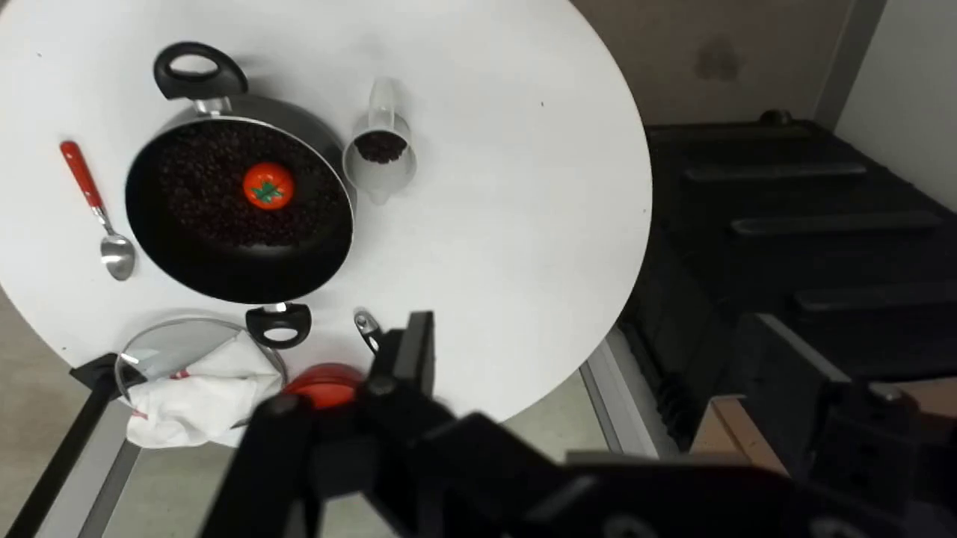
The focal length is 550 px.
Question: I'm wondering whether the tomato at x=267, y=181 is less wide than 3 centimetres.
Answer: nope

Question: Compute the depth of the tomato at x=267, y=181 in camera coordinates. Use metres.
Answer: About 0.669 metres.

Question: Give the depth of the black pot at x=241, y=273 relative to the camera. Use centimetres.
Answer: I'd estimate 72.8 centimetres.

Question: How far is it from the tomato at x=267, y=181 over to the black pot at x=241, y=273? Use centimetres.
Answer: 13.9 centimetres

